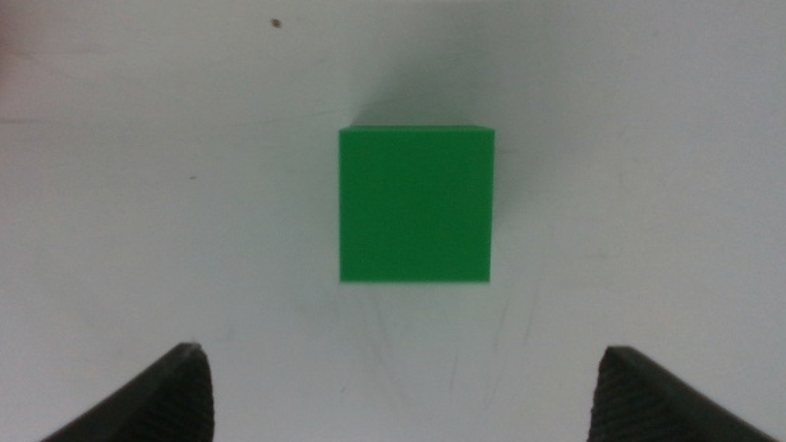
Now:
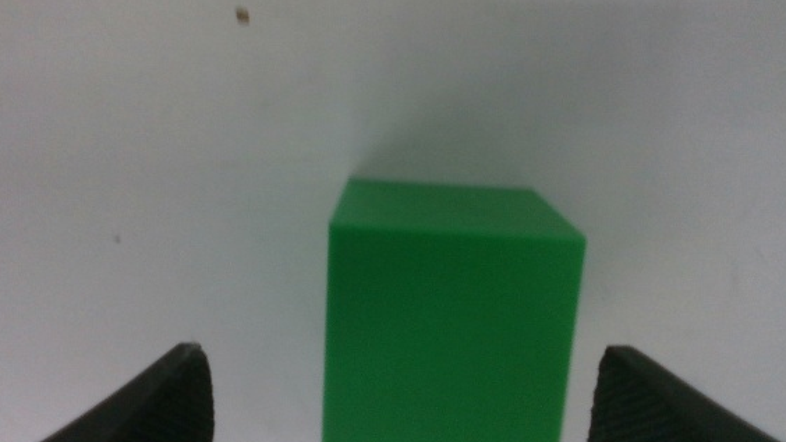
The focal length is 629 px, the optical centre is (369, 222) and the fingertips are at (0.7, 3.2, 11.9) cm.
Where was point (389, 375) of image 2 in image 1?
[381, 226]
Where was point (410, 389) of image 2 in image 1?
[395, 234]
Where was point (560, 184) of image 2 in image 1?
[492, 120]
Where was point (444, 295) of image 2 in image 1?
[412, 171]
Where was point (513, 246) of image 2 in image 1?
[451, 139]
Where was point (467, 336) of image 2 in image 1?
[428, 196]
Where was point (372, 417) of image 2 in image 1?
[373, 254]
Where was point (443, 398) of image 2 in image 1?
[416, 237]
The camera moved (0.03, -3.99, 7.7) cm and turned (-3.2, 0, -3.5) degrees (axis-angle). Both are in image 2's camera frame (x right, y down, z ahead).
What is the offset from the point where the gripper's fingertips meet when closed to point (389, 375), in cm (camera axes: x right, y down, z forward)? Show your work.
In image 1: (381, 226)
Lens distortion: small
With the camera's turn undone = (381, 226) rotated by (3.2, 0, 3.5) degrees = (382, 192)
Disparity in y = 192 − 375 = -183 px
Pixels from centre = 192 − 222 = -30 px
Depth = (focal length × move down − pixels from centre × move ahead) / disparity = (629 × (-3.99) − (-30) × 7.7) / (-183) = (-2509.71 − (-231)) / (-183) = -2278.71 / (-183) = 12.5 cm
Right of the camera = (x − centre x) × depth / focal length = (389 − 369) × 12.5 / 629 = 0.4 cm
Down from the camera = (y − centre y) × depth / focal length = (375 − 222) × 12.5 / 629 = 3.0 cm
Offset = (right, down, depth) − fingertips = (0.4, 3.0, 12.5) − (0.7, 3.2, 11.9) = (-0.3, -0.2, 0.6) cm
Between the fingers? maybe
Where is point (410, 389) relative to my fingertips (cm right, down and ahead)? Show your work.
In image 1: (395, 234)
Lens distortion: small
With the camera's turn undone = (395, 234) rotated by (3.2, 0, 3.5) degrees = (395, 200)
Disparity in y = 200 − 389 = -189 px
Pixels from centre = 200 − 222 = -22 px
Depth = (focal length × move down − pixels from centre × move ahead) / disparity = (629 × (-3.99) − (-22) × 7.7) / (-189) = (-2509.71 − (-169.4)) / (-189) = -2340.31 / (-189) = 12.4 cm
Right of the camera = (x − centre x) × depth / focal length = (410 − 369) × 12.4 / 629 = 0.8 cm
Down from the camera = (y − centre y) × depth / focal length = (389 − 222) × 12.4 / 629 = 3.3 cm
Offset = (right, down, depth) − fingertips = (0.8, 3.3, 12.4) − (0.7, 3.2, 11.9) = (0.1, 0.1, 0.5) cm
Between the fingers? yes
